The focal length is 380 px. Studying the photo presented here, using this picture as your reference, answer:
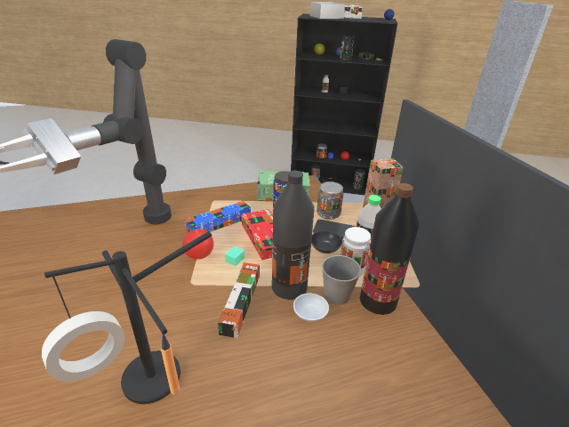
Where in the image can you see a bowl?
(326,241)

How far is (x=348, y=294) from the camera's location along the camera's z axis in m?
0.868

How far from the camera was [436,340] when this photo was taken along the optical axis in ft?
2.669

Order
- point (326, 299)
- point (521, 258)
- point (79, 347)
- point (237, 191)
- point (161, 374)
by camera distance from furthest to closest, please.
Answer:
point (237, 191) → point (521, 258) → point (326, 299) → point (79, 347) → point (161, 374)

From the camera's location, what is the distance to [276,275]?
2.864 ft

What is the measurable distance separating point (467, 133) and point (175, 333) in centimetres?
96.4

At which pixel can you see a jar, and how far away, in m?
(356, 245), 0.915 m

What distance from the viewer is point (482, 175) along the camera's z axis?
1.074 meters

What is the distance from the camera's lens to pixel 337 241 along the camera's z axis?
3.502 ft

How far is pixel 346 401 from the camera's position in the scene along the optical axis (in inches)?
27.25

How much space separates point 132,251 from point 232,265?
28.0 cm

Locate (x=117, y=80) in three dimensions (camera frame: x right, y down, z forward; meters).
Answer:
(-0.388, -0.310, 0.882)

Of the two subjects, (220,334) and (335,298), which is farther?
(335,298)

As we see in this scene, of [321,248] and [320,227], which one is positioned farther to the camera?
[320,227]

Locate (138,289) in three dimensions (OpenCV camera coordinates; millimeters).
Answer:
(-201, 105, 521)

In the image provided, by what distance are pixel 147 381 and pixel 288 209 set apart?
1.369 feet

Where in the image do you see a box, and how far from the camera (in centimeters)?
(218,217), 110.4 centimeters

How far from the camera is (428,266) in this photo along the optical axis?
1375 millimetres

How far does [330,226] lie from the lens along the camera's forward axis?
1141mm

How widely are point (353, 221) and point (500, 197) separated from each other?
40.6 centimetres
